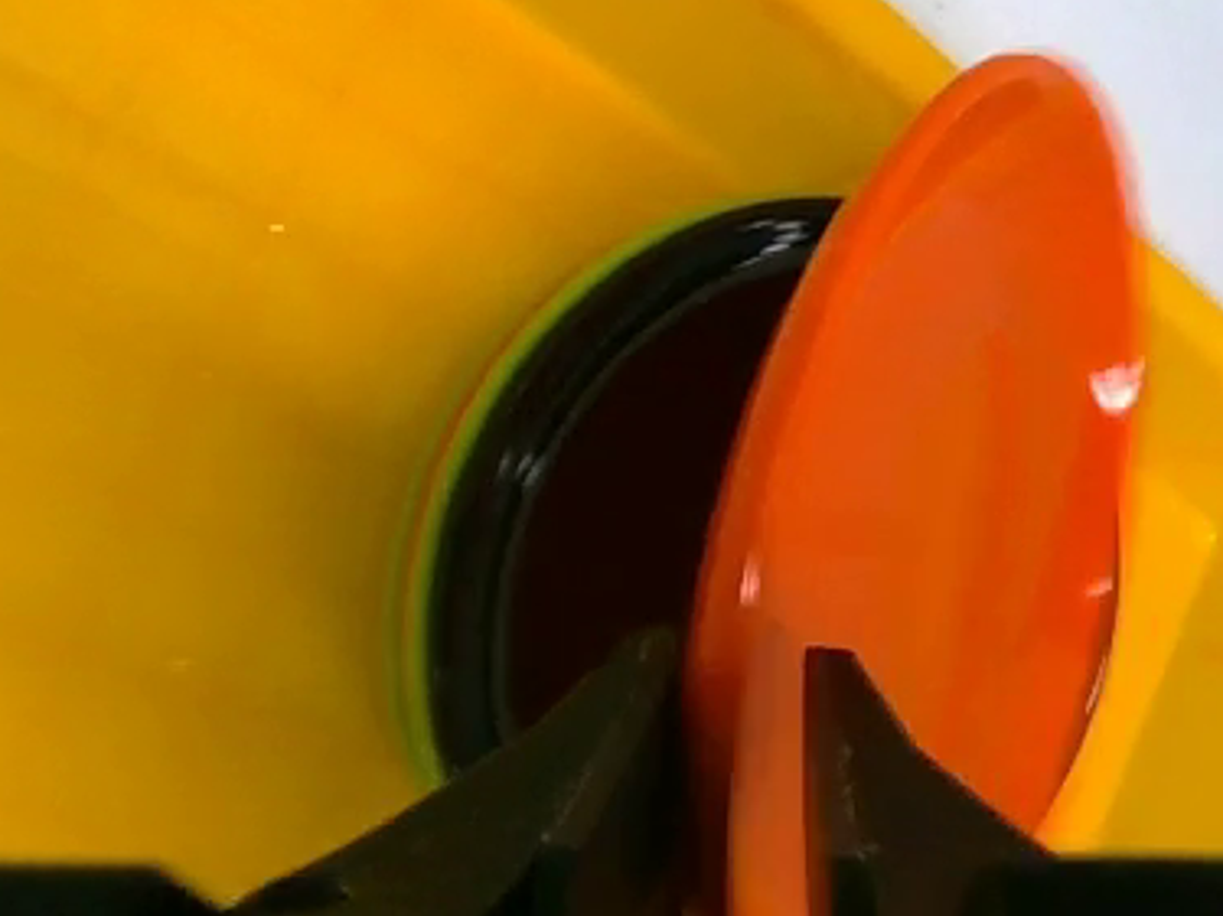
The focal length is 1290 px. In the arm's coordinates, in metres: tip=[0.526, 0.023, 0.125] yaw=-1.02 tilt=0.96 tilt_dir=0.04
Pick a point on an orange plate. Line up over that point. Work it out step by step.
Orange plate: pixel (921, 497)
Where the gripper would land: (733, 666)
Offset right in the image ~ 0.048 m
Offset up in the image ~ 0.017 m
Image right, in the arm's axes = (cos(yaw), sin(yaw)) = (cos(-1.02), sin(-1.02)) = (0.523, -0.852)
Image up, in the arm's axes = (-sin(yaw), cos(yaw)) = (0.852, 0.523)
Move = offset right * image right + offset up * image up = 0.048 * (0.523, -0.852) + 0.017 * (0.852, 0.523) = (0.040, -0.032) m
Goal = tip + move = (0.526, 0.023) + (0.040, -0.032) = (0.566, -0.009) m
Length of the move = sqrt(0.040**2 + (-0.032)**2) = 0.051 m
Lined up to begin with (within 0.02 m)? 0.051 >= 0.02, so no
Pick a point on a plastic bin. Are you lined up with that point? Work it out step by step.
Plastic bin: pixel (203, 79)
Where the gripper would land: (733, 666)
Offset right in the image ~ -0.037 m
Offset up in the image ~ 0.081 m
Image right, in the arm's axes = (cos(yaw), sin(yaw)) = (cos(-1.02), sin(-1.02)) = (0.523, -0.852)
Image up, in the arm's axes = (-sin(yaw), cos(yaw)) = (0.852, 0.523)
Move = offset right * image right + offset up * image up = -0.037 * (0.523, -0.852) + 0.081 * (0.852, 0.523) = (0.050, 0.074) m
Goal = tip + move = (0.526, 0.023) + (0.050, 0.074) = (0.576, 0.097) m
Length of the move = sqrt(0.050**2 + 0.074**2) = 0.089 m
Lined up (within 0.02 m)? 0.089 >= 0.02, so no
